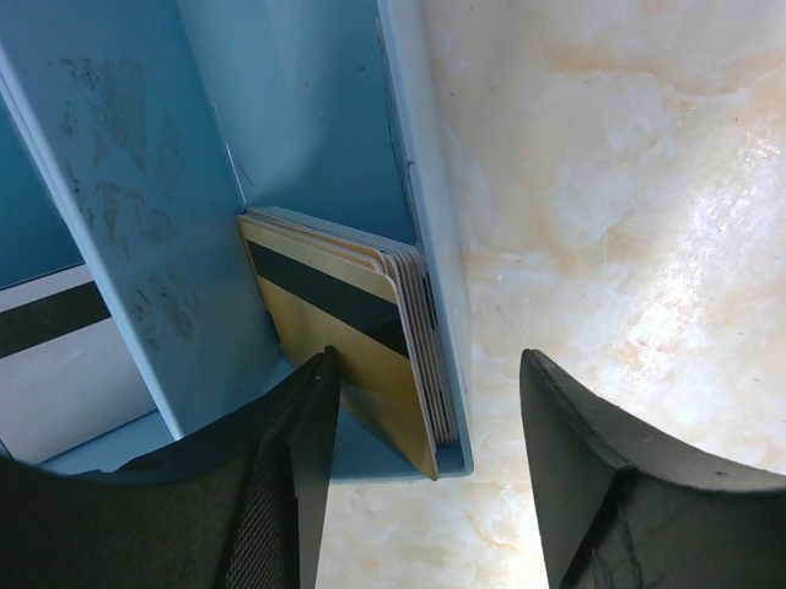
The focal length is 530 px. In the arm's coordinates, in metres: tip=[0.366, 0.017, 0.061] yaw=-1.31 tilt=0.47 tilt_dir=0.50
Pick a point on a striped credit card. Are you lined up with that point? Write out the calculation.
Striped credit card: pixel (28, 340)
Going straight down, the gripper lands at: (430, 363)
Gap right in the image ≈ -0.116 m
Gap up in the image ≈ 0.003 m
Image right, in the arm's axes = (cos(yaw), sin(yaw)) = (cos(-1.31), sin(-1.31)) = (0.258, -0.966)
Image up, in the arm's axes = (-sin(yaw), cos(yaw)) = (0.966, 0.258)
Move = gap right * image right + gap up * image up = -0.116 * (0.258, -0.966) + 0.003 * (0.966, 0.258) = (-0.027, 0.113) m
Target = tip + move = (0.366, 0.017) + (-0.027, 0.113) = (0.339, 0.130) m
Distance to move = sqrt((-0.027)^2 + 0.113^2) = 0.116 m
Lined up (within 0.02 m)? 0.116 >= 0.02, so no
